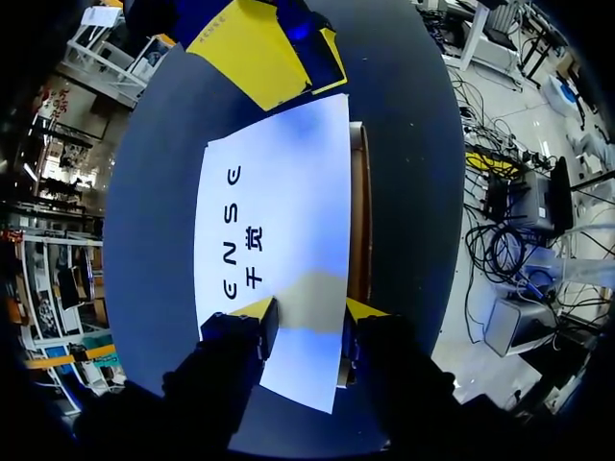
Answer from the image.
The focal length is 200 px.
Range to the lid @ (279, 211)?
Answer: Looks like 0.11 metres.
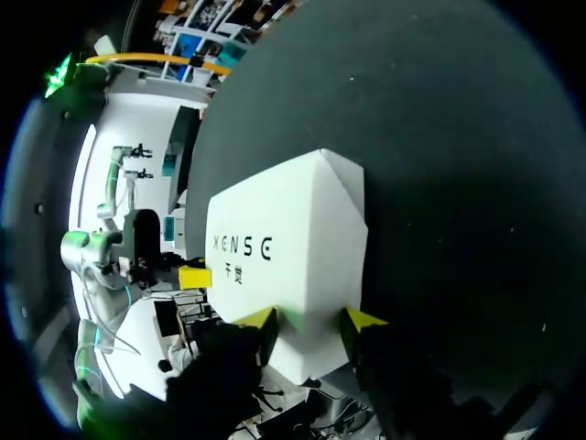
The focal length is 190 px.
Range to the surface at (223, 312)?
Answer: Looks like 0.18 metres.
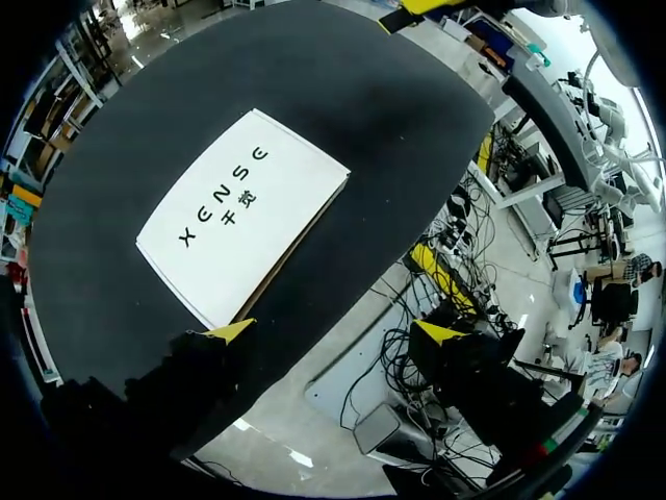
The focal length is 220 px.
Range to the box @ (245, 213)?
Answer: Looks like 0.18 metres.
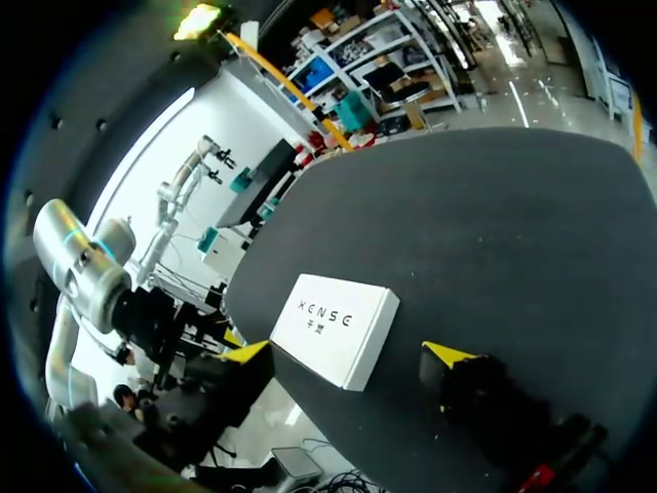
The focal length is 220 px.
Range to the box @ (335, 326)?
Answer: Looks like 0.30 metres.
